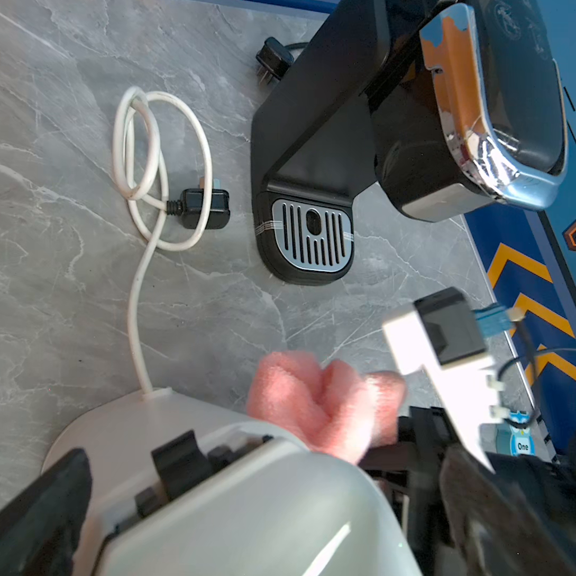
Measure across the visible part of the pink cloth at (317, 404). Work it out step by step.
Real span ≈ 9.0 cm
Edges: (251, 389), (396, 423)
Span in pixels = √((396 - 251)² + (423 - 389)²) = 149 px
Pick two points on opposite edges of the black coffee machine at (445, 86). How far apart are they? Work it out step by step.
Real span ≈ 25.2 cm
Edges: (251, 153), (550, 50)
Span in pixels = √((550 - 251)² + (153 - 50)²) = 316 px
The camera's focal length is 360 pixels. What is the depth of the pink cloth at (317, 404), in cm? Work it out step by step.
Distance = focal length · real span / span in pixels = 360 · 9.0 / 149 = 21.7 cm
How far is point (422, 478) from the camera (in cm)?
19.0
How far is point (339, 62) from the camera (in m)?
0.272
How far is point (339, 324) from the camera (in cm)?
39.6
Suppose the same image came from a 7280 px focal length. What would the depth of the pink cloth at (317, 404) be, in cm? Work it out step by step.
Distance = focal length · real span / span in pixels = 7280 · 9.0 / 149 = 439.7 cm
